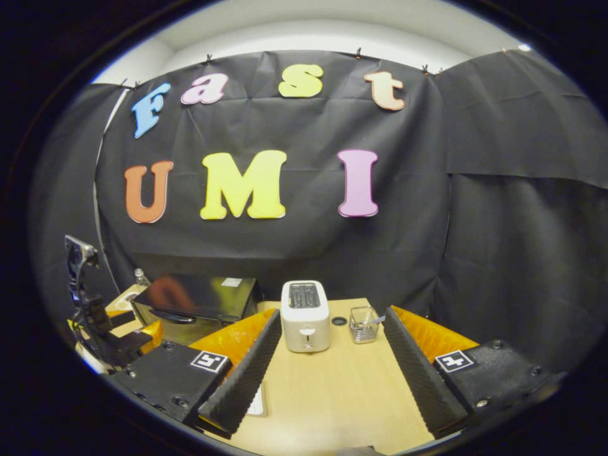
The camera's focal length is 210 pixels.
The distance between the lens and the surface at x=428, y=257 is 30.7in.
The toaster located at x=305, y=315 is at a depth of 17.2in.
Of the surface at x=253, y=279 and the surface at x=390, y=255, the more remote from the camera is the surface at x=390, y=255.
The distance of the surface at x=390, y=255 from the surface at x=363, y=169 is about 16.5in.
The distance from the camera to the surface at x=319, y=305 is 18.7in.
